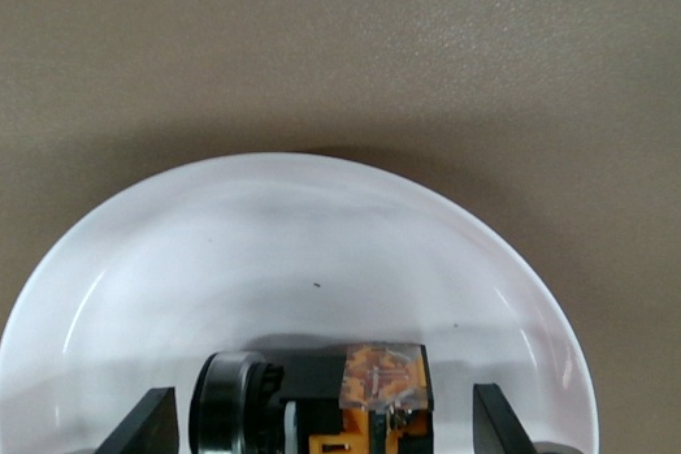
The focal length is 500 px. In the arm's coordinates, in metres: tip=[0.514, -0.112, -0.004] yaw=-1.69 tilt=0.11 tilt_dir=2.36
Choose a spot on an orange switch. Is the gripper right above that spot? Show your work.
Orange switch: pixel (316, 424)
Spot straight below the gripper: (324, 394)
Gap right in the picture ≈ 0.002 m
Gap up in the picture ≈ 0.008 m, after correcting for the viewing angle (in raw pixels, the point is below the landing spot)
Picture right, in the arm's axes = (cos(yaw), sin(yaw)) = (cos(-1.69), sin(-1.69)) = (-0.119, -0.993)
Picture up, in the arm's axes = (-sin(yaw), cos(yaw)) = (0.993, -0.119)
Move = gap right × picture right + gap up × picture up = 0.002 × (-0.119, -0.993) + 0.008 × (0.993, -0.119) = (0.008, -0.003) m
New position = tip + move = (0.514, -0.112) + (0.008, -0.003) = (0.522, -0.115) m
Length of the move = √(0.008² + (-0.003)²) = 0.009 m
Lined up (within 0.02 m)? 0.009 < 0.02, so yes
